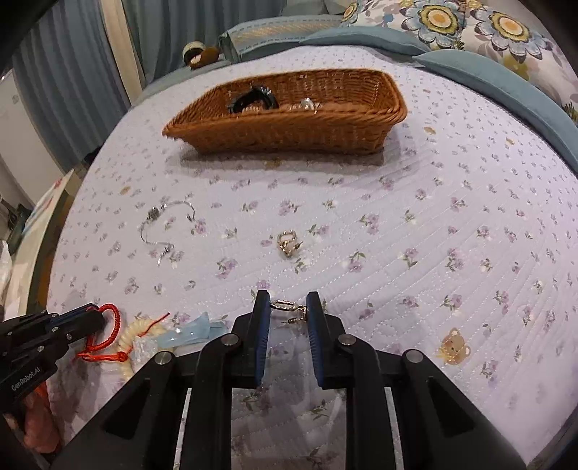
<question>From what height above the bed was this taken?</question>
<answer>approx. 12.9 cm</answer>
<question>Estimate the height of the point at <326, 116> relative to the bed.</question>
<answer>approx. 5.7 cm</answer>
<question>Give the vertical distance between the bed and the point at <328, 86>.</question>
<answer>approx. 4.1 cm</answer>
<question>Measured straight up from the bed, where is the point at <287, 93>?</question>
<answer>approx. 3.3 cm</answer>
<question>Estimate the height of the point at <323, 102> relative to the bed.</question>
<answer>approx. 1.6 cm</answer>
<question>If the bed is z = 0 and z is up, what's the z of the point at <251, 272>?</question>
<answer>approx. 0.0 cm</answer>
